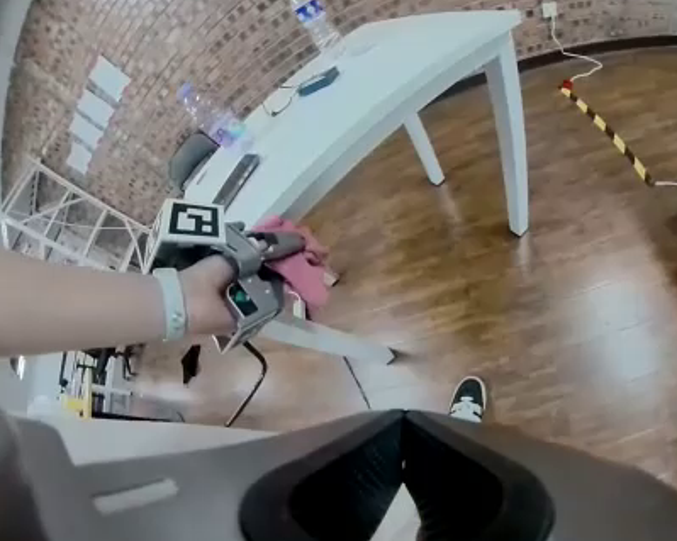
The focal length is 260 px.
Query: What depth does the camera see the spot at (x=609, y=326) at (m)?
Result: 0.505 metres
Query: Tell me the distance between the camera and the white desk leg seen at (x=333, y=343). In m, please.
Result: 0.708 metres
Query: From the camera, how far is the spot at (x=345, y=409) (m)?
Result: 0.990 metres
